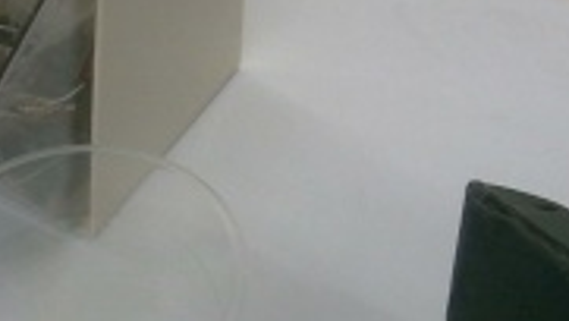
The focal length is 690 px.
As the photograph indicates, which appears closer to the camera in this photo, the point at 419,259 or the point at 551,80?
the point at 419,259

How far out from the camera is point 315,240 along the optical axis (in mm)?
266

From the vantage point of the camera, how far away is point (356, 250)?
26.5 cm

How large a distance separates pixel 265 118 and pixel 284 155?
0.083 ft

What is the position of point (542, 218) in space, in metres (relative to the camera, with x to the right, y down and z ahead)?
(0.031, 0.007, 0.092)

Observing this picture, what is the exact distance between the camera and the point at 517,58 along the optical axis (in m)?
0.36

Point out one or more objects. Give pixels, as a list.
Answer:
- clear plastic cup (111, 316)

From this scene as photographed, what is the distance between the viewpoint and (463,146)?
31.2cm

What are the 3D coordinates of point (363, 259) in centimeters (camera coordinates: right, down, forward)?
(2.8, 3.7, 26.2)

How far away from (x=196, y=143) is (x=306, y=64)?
0.259 ft

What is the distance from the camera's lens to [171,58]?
261 millimetres

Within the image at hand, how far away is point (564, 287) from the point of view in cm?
8.4

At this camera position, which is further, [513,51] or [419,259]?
[513,51]

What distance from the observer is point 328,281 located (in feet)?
0.83

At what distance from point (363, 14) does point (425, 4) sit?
0.119ft

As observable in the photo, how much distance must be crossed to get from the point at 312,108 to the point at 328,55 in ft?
0.14

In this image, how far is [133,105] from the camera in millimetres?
245
